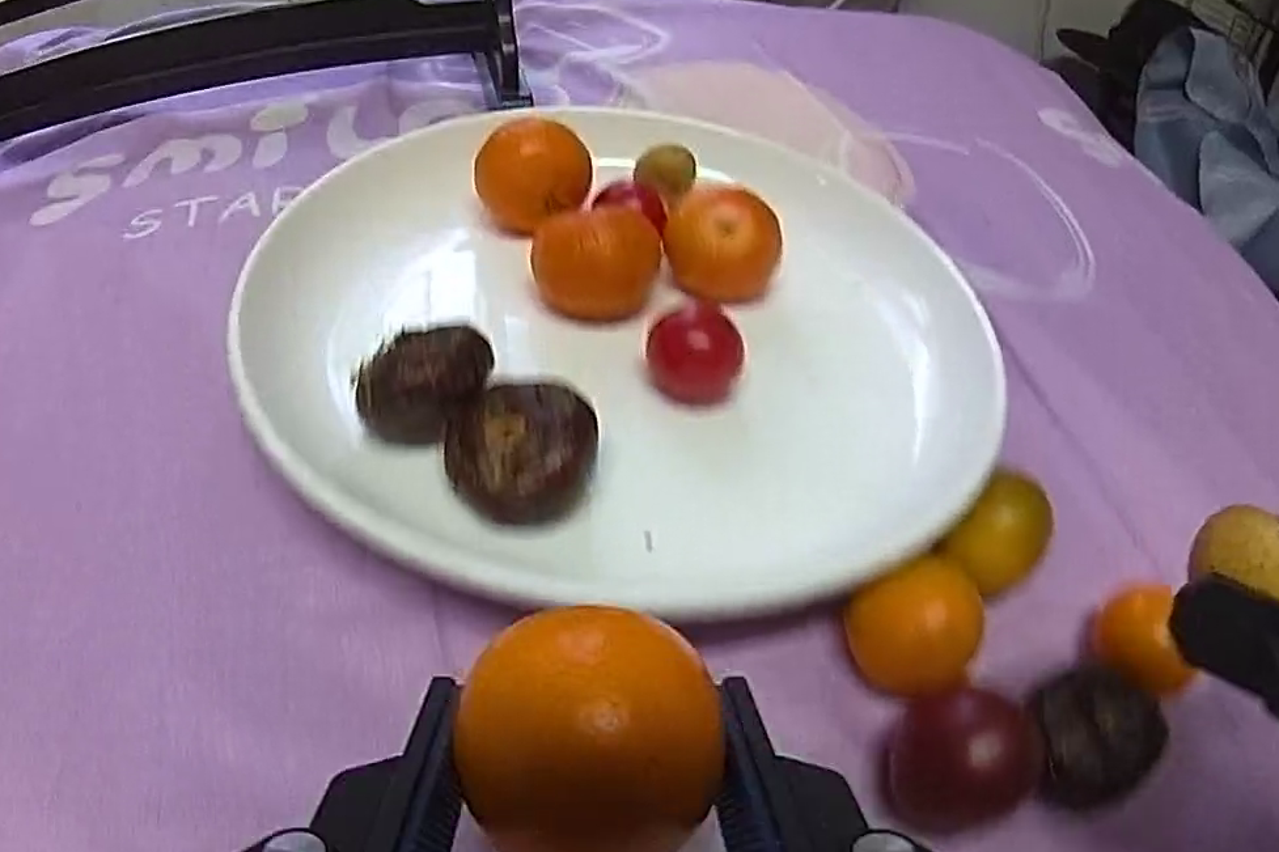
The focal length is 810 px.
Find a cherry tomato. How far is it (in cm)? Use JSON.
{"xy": [697, 351], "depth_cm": 24.0}
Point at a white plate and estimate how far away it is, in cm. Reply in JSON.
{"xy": [808, 482], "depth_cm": 24.0}
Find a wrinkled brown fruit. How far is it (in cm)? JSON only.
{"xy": [1098, 737], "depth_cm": 17.7}
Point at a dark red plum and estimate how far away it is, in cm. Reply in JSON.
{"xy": [961, 757], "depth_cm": 16.1}
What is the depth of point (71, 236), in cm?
30.2
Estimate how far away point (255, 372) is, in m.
0.220
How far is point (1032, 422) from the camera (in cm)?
27.3
